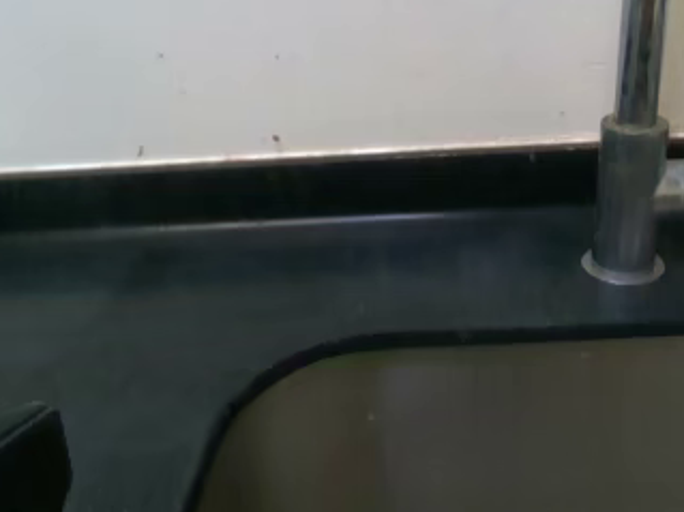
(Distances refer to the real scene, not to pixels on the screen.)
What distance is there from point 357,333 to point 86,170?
254 millimetres

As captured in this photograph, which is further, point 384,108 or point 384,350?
point 384,108

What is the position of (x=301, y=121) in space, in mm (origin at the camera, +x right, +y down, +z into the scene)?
(-28, -95, 491)

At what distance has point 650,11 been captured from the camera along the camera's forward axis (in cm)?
33.7

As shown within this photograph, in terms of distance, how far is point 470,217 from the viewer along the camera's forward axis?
492 millimetres

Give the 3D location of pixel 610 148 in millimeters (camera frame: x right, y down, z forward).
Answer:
(147, -59, 371)

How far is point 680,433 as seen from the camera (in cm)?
37.8

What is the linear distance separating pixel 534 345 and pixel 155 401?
7.79 inches

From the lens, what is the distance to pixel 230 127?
0.499m

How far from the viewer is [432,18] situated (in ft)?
1.470

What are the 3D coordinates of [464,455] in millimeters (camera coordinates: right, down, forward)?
(69, 111, 395)

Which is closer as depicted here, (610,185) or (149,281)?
(610,185)

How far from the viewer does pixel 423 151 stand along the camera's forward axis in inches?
19.22

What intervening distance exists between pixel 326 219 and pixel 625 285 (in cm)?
21.3

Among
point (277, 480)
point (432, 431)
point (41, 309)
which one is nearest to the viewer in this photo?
point (277, 480)

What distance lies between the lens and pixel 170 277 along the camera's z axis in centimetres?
46.8

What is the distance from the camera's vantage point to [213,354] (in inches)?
15.46

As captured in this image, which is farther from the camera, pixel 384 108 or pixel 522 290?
pixel 384 108

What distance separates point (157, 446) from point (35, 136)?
0.286m

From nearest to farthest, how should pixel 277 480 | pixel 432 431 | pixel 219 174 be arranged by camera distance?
pixel 277 480, pixel 432 431, pixel 219 174

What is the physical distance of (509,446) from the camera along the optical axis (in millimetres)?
390

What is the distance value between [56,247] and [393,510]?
0.995ft

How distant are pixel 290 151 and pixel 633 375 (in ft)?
0.898
